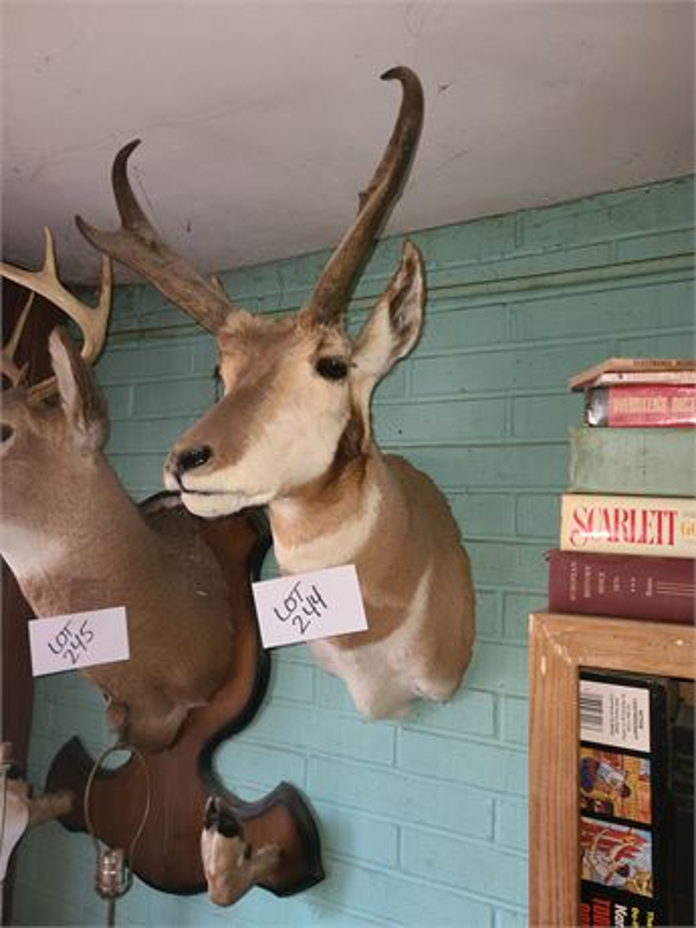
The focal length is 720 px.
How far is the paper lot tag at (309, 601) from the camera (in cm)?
112.5
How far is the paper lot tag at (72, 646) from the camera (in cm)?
136.0
